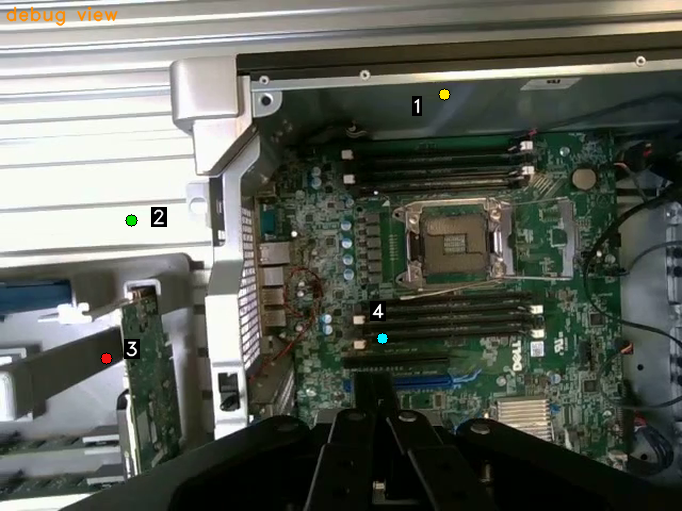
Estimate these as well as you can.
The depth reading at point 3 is 0.342 metres.
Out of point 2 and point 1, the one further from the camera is point 2.
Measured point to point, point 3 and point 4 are 0.229 metres apart.
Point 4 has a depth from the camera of 0.355 metres.
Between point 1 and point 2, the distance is 0.291 metres.
